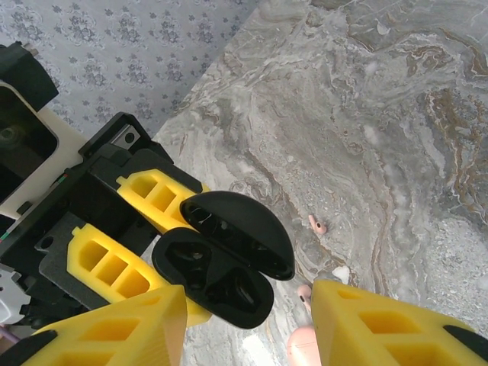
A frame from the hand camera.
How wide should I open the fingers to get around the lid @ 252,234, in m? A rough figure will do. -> Width-wise, the lid @ 252,234 comes in at 0.02 m.
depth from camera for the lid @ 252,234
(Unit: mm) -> The distance between the lens and the lid @ 252,234 is 101 mm.
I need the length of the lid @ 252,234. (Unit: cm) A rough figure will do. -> The longest side of the lid @ 252,234 is approximately 4 cm.
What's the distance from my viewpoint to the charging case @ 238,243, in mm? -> In this image, the depth of the charging case @ 238,243 is roughly 106 mm.
